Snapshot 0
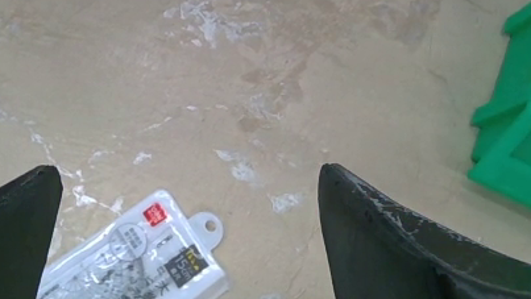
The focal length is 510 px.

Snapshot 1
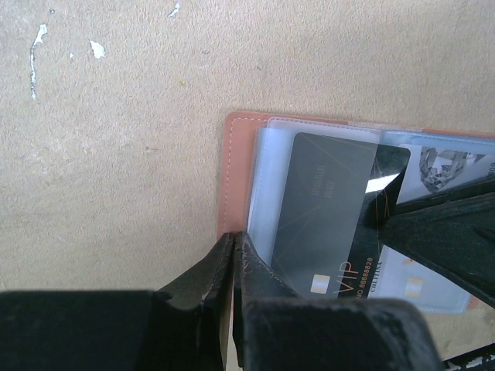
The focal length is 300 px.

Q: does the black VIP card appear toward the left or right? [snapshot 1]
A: right
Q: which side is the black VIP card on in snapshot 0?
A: left
